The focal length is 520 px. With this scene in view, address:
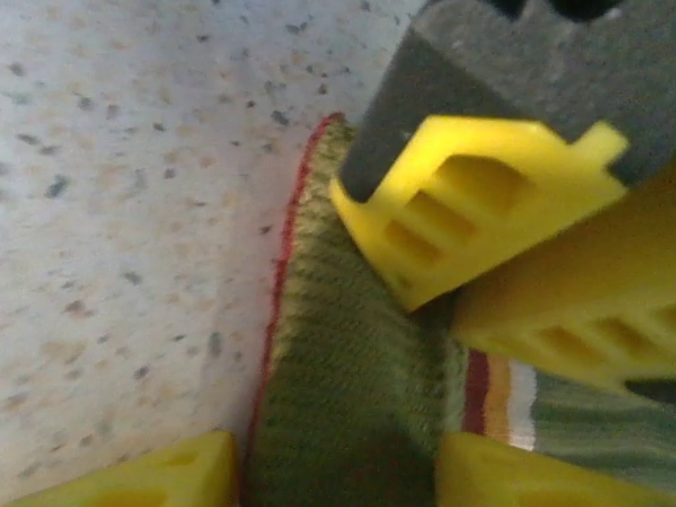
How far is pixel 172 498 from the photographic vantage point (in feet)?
0.215

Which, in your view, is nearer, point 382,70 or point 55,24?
point 55,24

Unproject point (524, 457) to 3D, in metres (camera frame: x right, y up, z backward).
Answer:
(0.028, -0.031, -0.077)

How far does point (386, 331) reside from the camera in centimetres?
10.0

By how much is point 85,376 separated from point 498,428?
0.309 feet

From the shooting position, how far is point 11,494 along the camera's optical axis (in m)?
0.076

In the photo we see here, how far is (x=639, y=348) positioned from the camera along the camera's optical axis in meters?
0.073

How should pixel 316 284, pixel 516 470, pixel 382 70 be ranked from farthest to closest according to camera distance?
pixel 382 70 > pixel 316 284 > pixel 516 470

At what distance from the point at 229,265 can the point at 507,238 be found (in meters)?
0.054

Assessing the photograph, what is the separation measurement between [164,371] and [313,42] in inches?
2.95

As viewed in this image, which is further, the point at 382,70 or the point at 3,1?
the point at 382,70

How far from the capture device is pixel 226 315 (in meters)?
0.098

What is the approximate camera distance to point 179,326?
0.092 meters

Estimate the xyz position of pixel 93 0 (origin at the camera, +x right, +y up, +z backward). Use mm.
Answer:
(-42, 43, -88)

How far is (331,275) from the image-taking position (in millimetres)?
95

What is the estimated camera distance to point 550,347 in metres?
0.085

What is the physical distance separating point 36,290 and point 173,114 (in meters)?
0.039

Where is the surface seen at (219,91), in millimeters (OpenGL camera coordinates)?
(-23, 31, -100)

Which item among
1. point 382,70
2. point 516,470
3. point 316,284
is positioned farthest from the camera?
point 382,70

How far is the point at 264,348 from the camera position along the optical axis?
0.102 m

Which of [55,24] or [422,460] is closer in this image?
[55,24]

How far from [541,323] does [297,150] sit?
0.060 meters

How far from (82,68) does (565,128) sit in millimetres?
77
